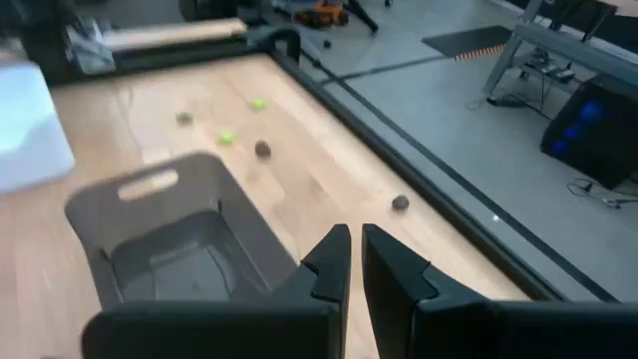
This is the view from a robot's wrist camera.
Tell me which of the surface at (x=92, y=92) and the surface at (x=595, y=227) is more distant from the lens.
(1) the surface at (x=92, y=92) (2) the surface at (x=595, y=227)

2

Estimate how far from the lens the surface at (x=222, y=82) is.
(1) 594 millimeters (2) 1372 millimeters (3) 903 millimeters (4) 391 millimeters

1

How far away does the surface at (x=292, y=112) sit from the point where this was shot?
(1) 559 millimeters (2) 827 millimeters

1

Between the surface at (x=257, y=84) and the surface at (x=218, y=250), what's closest to the camera?
(1) the surface at (x=257, y=84) (2) the surface at (x=218, y=250)

2

